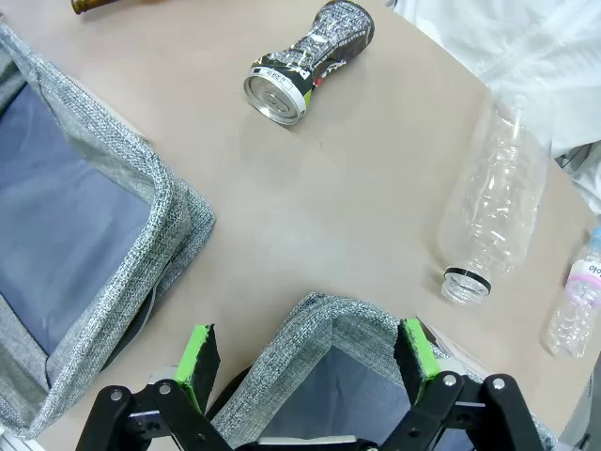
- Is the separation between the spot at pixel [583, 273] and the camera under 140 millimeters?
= No.
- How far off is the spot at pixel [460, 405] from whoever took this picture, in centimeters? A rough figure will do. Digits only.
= 9
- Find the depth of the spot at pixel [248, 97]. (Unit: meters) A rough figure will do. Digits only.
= 0.28
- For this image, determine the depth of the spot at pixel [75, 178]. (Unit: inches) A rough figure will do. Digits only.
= 10
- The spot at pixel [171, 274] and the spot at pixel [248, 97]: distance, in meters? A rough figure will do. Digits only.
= 0.16
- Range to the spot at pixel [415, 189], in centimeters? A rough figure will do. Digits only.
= 29
